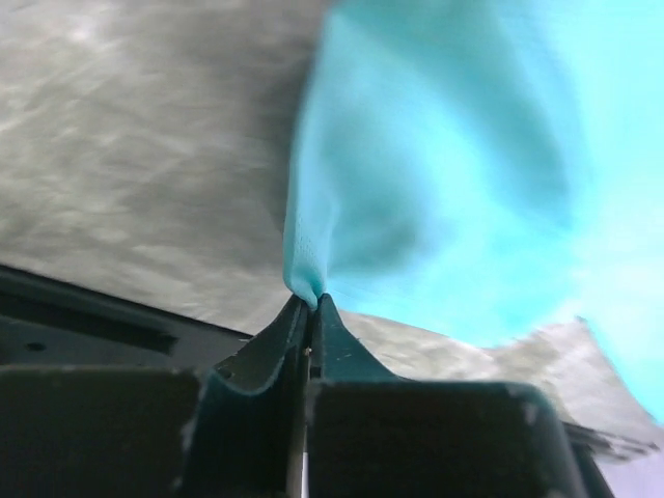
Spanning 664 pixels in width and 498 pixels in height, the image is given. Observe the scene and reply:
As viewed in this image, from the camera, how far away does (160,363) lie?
0.181 metres

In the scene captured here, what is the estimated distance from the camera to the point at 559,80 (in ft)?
0.383

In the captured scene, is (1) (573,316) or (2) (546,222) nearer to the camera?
(2) (546,222)

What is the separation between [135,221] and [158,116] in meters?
0.040

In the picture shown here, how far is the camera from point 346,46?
101mm

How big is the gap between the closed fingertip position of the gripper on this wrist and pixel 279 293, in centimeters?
2.8

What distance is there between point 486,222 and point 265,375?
11.7cm

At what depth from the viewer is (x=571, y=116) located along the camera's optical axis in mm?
127

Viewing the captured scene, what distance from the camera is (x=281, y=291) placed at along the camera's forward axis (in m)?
0.172

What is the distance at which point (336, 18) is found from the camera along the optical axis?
0.096 metres

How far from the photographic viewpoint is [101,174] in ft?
0.382

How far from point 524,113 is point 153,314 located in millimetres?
156

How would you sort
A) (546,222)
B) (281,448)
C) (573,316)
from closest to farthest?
1. (281,448)
2. (546,222)
3. (573,316)

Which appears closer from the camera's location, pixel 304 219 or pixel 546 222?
pixel 304 219

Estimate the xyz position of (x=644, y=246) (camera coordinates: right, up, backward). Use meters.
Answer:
(0.149, 0.002, -0.190)

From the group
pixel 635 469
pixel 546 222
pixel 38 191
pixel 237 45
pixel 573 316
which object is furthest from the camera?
pixel 635 469

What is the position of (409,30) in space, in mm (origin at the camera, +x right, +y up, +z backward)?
(20, 55, -100)

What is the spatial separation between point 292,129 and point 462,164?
5.9 centimetres

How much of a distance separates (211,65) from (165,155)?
30 millimetres

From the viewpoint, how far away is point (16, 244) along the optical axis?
0.426 feet

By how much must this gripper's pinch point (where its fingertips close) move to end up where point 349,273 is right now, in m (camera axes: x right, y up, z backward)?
(0.014, 0.009, -0.019)

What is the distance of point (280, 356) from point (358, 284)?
0.304 ft

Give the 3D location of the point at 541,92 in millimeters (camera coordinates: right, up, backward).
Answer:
(62, 47, -118)

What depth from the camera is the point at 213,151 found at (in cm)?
11.7

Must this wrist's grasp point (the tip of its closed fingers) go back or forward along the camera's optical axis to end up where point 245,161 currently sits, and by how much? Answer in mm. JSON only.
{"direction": "back", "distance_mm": 28}

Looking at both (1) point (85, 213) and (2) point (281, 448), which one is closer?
(2) point (281, 448)

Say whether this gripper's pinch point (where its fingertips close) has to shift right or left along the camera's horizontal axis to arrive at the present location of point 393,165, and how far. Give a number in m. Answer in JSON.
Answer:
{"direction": "right", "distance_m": 0.026}
